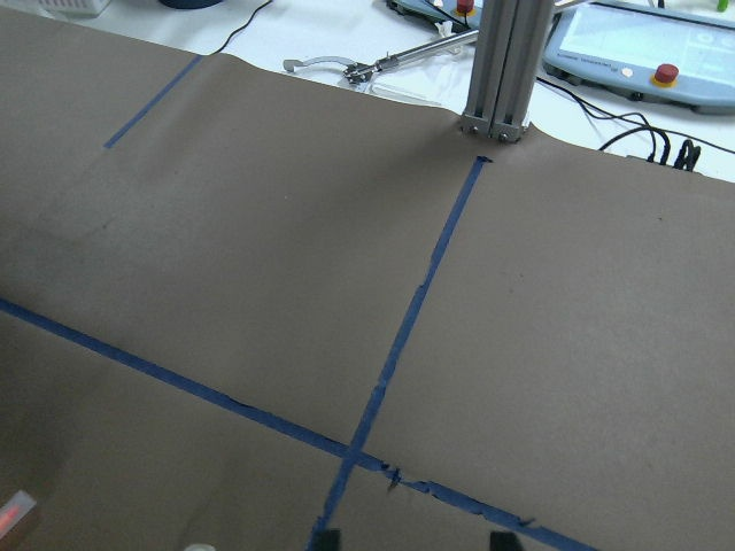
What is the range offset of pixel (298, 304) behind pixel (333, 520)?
approx. 0.103 m
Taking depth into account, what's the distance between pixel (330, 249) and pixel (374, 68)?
approx. 0.423 m
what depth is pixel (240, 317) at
approx. 0.466 m
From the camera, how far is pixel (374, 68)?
approx. 0.810 m
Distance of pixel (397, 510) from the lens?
approx. 0.371 m
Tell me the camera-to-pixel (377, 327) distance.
approx. 0.456 m
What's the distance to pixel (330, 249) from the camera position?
approx. 0.506 m
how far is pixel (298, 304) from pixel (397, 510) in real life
approx. 0.190 m
